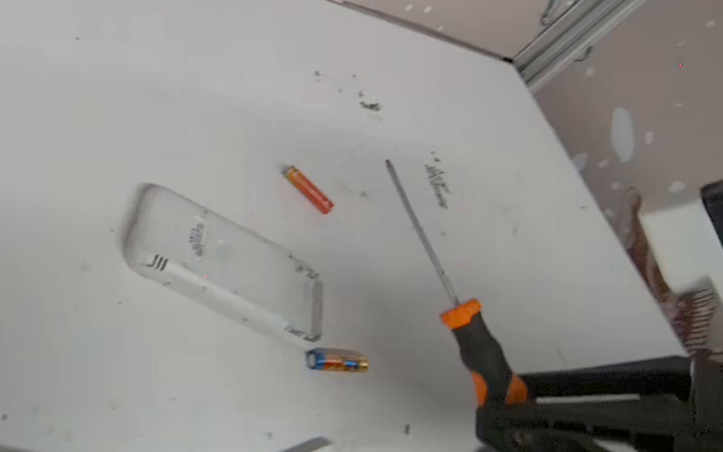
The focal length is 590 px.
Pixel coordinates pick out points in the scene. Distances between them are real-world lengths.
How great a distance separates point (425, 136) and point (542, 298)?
17.0 centimetres

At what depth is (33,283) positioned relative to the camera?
0.285m

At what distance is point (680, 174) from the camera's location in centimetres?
80.9

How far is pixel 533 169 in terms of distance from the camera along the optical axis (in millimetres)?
740

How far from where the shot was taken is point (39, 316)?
0.281 meters

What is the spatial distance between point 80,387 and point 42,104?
0.546ft

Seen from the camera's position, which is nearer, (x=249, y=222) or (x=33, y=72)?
(x=33, y=72)

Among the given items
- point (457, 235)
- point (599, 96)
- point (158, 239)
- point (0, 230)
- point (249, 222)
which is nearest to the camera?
point (0, 230)

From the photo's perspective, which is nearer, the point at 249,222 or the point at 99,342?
the point at 99,342

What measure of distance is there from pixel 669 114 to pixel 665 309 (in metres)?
0.214

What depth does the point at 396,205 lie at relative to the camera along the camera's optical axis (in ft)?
1.745

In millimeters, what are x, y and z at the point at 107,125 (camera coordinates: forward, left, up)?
(363, 167, 61)

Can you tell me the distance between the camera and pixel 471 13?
2.685 feet

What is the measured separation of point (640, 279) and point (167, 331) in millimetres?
582

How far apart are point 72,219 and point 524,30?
73.0cm

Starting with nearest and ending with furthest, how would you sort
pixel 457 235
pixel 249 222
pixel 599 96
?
pixel 249 222 → pixel 457 235 → pixel 599 96

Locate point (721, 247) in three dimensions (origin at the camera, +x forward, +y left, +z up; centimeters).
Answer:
(24.5, -11.7, -0.4)

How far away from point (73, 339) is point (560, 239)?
52.7 centimetres

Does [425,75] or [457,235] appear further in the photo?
[425,75]

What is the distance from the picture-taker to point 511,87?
834 millimetres

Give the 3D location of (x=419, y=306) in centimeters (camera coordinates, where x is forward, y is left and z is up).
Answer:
(48.6, -3.7, -5.3)

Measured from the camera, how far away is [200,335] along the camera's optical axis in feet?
1.119

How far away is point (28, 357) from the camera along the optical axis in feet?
0.883
